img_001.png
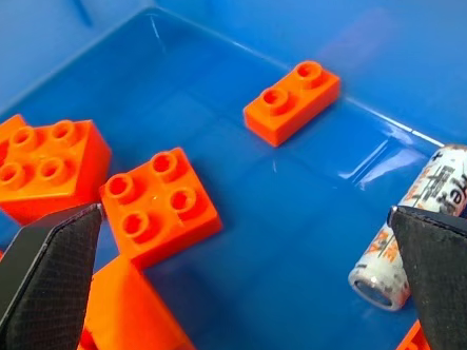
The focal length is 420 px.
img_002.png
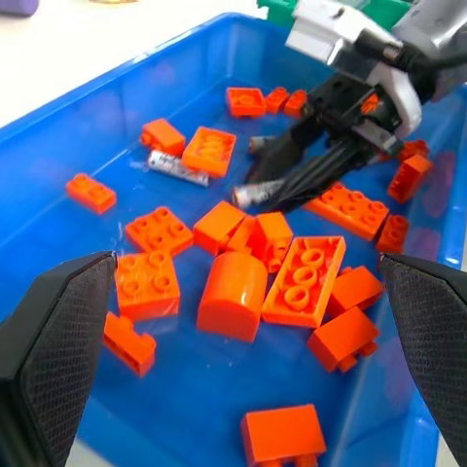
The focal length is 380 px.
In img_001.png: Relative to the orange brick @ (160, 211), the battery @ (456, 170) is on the right in the image.
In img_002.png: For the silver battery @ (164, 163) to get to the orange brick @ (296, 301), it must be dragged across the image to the right.
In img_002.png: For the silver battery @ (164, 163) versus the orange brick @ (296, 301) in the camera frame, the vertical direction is up.
